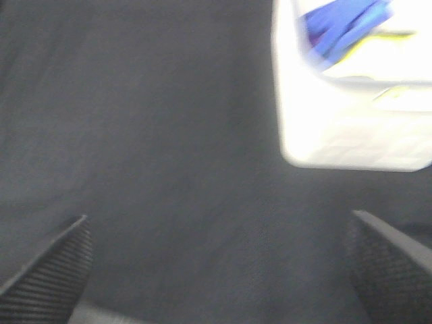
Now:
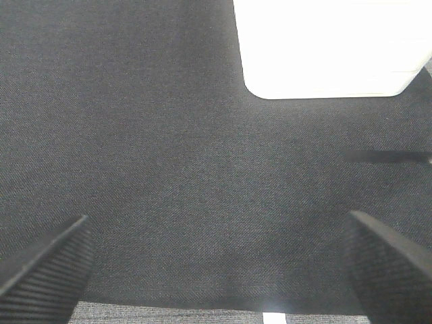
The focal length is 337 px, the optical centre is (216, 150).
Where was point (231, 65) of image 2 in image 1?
[272, 131]
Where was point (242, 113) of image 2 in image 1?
[280, 177]
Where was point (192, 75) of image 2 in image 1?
[239, 139]
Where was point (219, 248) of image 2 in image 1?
[257, 298]
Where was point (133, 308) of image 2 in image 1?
out of view
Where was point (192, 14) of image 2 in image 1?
[240, 78]
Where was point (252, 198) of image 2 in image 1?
[284, 257]
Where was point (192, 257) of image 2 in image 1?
[235, 304]
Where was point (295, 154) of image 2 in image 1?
[323, 221]
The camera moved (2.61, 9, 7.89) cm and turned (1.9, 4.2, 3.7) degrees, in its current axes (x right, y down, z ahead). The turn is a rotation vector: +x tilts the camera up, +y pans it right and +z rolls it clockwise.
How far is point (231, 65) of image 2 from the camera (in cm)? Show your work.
In image 1: (272, 131)
Lens distortion: small
With the camera's turn undone = (272, 131) rotated by (-1.9, -4.2, -3.7) degrees = (246, 140)
Disparity in y = 140 - 65 = 75 px
Pixels from centre = 140 - 150 = -10 px
Depth = (focal length × move down - pixels from centre × move ahead) / disparity = (337 × 9 - (-10) × 7.89) / 75 = (3033 - (-78.9)) / 75 = 3111.9 / 75 = 41.5 cm
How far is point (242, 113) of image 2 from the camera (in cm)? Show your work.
In image 1: (280, 177)
Lens distortion: small
With the camera's turn undone = (280, 177) rotated by (-1.9, -4.2, -3.7) degrees = (257, 185)
Disparity in y = 185 - 113 = 72 px
Pixels from centre = 185 - 150 = 35 px
Depth = (focal length × move down - pixels from centre × move ahead) / disparity = (337 × 9 - 35 × 7.89) / 72 = (3033 - 276.15) / 72 = 2756.85 / 72 = 38.3 cm
